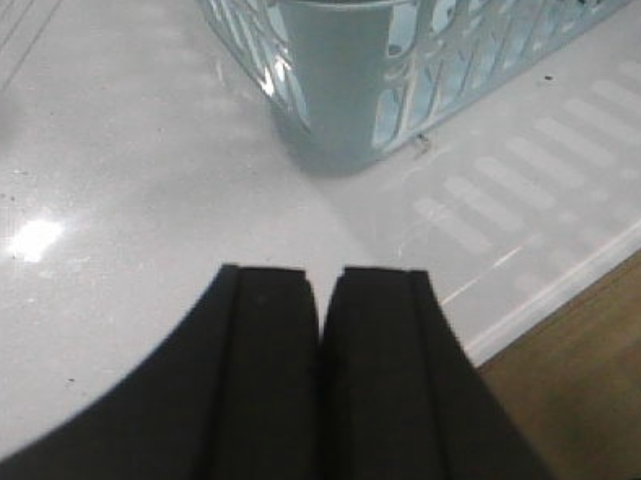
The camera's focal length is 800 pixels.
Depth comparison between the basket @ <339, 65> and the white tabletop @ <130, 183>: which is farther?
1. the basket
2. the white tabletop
2
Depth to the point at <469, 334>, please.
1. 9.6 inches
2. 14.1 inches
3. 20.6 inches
2
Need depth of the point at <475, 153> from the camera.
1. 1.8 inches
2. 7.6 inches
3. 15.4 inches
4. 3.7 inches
3
